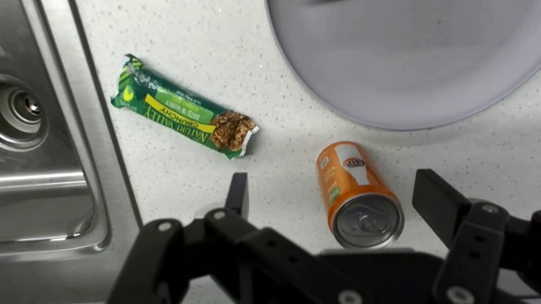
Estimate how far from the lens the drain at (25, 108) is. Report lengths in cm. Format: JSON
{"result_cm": 32.0}

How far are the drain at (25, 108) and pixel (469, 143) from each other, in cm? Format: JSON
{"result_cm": 45.4}

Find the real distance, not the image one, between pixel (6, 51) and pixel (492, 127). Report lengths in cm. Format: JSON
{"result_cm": 47.1}

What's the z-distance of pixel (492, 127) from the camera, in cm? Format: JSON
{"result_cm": 30.4}

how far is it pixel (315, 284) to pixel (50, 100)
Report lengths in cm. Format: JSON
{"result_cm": 33.6}

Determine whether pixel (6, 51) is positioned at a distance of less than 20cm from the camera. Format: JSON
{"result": false}

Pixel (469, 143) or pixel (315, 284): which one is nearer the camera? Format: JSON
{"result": "pixel (315, 284)"}

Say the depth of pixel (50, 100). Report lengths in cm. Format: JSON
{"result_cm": 30.6}

